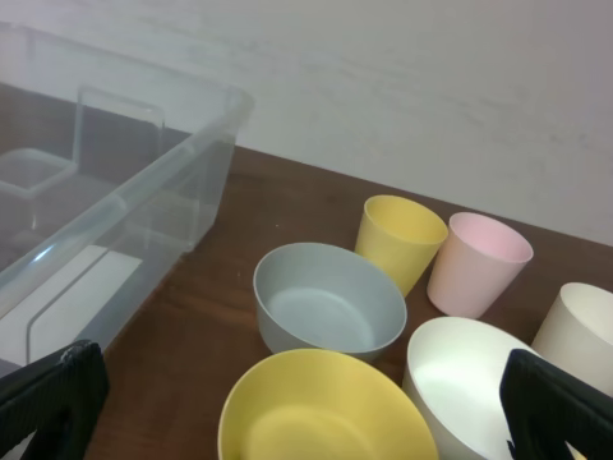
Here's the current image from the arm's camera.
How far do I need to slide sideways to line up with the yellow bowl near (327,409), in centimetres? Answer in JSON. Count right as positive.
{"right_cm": 1.9}
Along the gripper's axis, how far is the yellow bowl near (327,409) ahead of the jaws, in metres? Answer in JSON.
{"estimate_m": 0.126}
